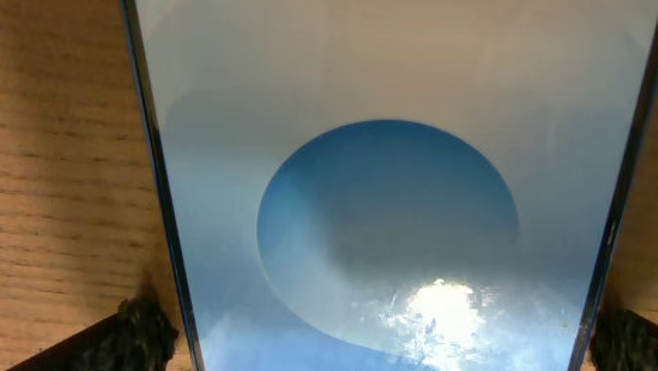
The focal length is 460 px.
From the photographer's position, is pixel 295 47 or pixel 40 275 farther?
pixel 40 275

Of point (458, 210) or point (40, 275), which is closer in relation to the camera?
point (458, 210)

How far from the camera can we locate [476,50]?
6.2cm

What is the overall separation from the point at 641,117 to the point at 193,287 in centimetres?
7.9

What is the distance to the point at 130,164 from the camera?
0.084 meters

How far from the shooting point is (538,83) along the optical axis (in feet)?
0.208

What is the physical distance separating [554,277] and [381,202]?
0.111 ft

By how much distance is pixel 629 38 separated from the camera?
0.194 feet

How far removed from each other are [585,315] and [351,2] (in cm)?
6.8

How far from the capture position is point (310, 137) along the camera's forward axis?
6.9 centimetres

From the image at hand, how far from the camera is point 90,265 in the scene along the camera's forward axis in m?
0.095

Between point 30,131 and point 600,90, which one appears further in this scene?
point 30,131

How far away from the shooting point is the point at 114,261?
0.307 feet

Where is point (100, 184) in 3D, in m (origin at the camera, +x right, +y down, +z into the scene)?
(-0.040, 0.000, 0.086)

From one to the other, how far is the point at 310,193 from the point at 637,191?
0.058m

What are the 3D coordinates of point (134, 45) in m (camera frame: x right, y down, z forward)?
(-0.027, -0.020, 0.067)

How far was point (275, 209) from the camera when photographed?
0.247 ft

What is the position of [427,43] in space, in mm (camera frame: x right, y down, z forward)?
(14, -20, 62)

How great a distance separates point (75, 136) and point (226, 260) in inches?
1.31

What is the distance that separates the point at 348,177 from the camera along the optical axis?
72 millimetres

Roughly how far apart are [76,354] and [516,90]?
8.1 centimetres
